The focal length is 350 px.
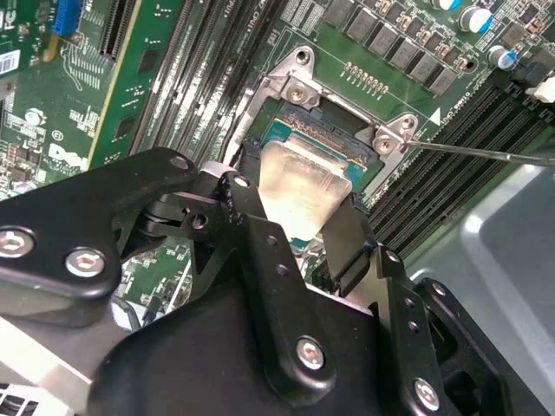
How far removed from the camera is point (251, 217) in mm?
92

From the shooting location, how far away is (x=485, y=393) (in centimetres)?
8.5

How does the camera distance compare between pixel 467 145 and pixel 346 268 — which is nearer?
pixel 346 268

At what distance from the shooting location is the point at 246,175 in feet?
0.404

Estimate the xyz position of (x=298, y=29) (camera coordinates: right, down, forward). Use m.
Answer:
(0.009, -0.069, 0.134)

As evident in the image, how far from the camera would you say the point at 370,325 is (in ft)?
0.289

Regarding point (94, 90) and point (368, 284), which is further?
point (94, 90)

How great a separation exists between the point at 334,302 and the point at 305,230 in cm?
7.1

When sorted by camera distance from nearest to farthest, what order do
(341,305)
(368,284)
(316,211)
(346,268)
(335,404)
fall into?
(335,404) → (341,305) → (368,284) → (346,268) → (316,211)

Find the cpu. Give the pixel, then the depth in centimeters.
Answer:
[303, 186], 14.5 centimeters

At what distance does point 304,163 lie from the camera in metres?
0.139

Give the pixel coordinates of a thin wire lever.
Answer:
(486, 153)

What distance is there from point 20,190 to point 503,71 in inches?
9.25

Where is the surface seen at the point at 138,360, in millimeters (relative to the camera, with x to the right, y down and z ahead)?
(-22, 24, 54)

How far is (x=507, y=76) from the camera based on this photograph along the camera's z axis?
5.38 inches

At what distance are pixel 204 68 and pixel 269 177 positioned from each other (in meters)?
0.052

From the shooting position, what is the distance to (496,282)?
0.512 feet

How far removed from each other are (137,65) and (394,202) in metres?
0.131

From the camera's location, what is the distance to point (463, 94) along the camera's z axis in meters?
0.147
